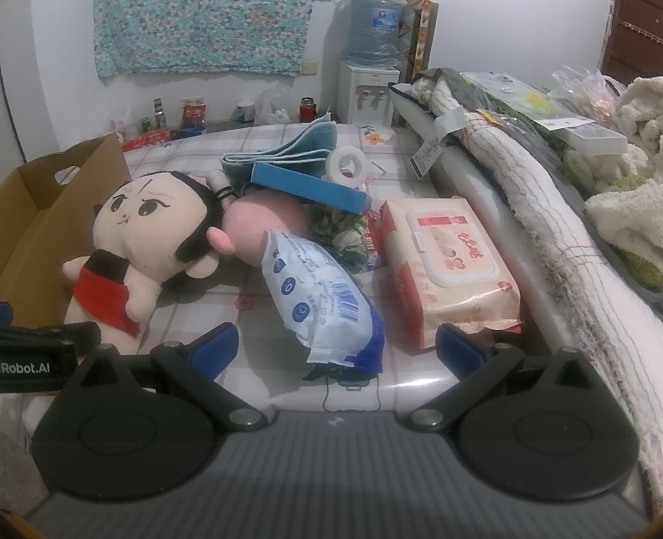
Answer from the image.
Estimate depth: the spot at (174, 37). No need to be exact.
~47 inches.
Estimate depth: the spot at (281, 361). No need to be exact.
~11 inches.
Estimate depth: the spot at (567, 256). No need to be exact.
~10 inches.
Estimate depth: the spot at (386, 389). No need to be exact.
~10 inches.
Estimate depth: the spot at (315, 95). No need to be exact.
~65 inches.
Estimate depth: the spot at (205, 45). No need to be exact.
~51 inches.
